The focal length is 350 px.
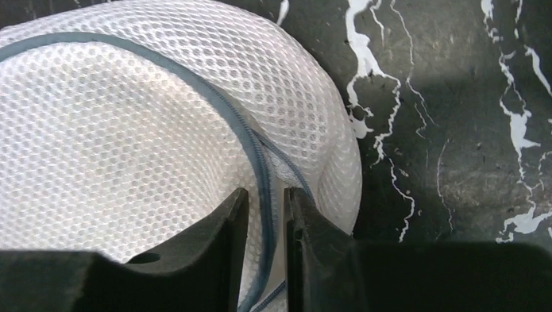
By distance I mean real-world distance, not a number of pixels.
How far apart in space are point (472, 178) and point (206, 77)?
121mm

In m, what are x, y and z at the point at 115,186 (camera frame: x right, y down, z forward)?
(-0.074, 0.014, 0.161)

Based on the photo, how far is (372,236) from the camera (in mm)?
169

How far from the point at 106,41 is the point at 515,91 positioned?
6.55 inches

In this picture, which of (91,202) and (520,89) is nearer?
(520,89)

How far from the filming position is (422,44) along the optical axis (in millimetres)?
146

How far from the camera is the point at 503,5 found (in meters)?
0.132

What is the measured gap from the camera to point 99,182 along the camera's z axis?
16.1cm

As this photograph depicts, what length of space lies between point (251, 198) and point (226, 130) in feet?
0.100

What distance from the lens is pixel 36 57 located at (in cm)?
14.1

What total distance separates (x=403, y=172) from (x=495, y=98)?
0.049m

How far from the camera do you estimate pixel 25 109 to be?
14.9cm

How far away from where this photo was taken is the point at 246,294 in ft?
0.511

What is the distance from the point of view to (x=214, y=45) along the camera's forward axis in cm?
13.8

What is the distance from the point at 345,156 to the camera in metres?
0.154

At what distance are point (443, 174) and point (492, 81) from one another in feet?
0.143

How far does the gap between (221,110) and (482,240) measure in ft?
0.417

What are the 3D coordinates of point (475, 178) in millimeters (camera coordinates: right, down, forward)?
(87, 10, 147)

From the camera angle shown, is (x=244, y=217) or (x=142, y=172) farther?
(x=142, y=172)

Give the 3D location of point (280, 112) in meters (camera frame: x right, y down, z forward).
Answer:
(0.002, -0.018, 0.140)
